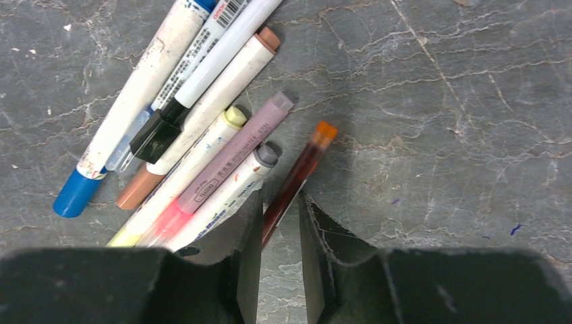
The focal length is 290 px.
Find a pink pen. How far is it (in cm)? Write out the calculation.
Position in the image: (265, 121)
Edges: (207, 166), (223, 181)
Size in pixels = sqrt((223 - 207)^2 + (181 - 166)^2) = 22 px
Actual size: about 1.1 cm
Depth = focal length * actual size / size in pixels = 290 * 1.1 / 22 = 14.5 cm
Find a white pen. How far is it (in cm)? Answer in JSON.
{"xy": [183, 21], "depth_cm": 13.0}
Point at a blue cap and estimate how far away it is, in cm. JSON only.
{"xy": [80, 187], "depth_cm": 15.8}
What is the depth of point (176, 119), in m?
0.140
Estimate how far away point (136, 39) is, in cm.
14.9
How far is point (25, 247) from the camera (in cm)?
19.0
